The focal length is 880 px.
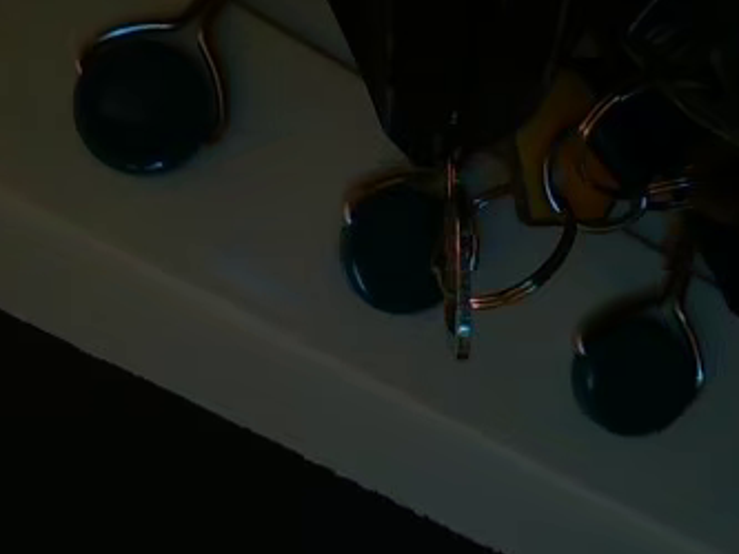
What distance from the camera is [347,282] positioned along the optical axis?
14.7 cm

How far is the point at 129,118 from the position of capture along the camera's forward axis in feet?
0.440

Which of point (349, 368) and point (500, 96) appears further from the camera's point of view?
point (349, 368)

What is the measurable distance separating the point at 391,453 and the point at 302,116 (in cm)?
6.0

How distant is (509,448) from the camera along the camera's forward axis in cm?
15.7

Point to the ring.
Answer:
[498,244]

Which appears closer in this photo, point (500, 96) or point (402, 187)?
point (500, 96)

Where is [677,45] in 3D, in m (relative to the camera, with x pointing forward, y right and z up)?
(0.104, 0.037, 0.028)

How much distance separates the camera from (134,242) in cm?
14.2

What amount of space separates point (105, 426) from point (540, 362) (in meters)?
0.075

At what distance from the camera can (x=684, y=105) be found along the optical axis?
0.107 m

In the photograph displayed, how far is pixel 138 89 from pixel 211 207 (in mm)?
22

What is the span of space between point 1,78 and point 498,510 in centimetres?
11.1

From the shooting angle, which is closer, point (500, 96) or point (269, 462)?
point (500, 96)

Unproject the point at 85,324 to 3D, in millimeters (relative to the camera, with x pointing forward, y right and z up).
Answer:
(145, -47, -8)

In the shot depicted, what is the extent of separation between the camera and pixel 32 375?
14.6 cm

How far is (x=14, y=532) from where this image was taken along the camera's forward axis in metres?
0.151

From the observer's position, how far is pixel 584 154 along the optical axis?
120 mm
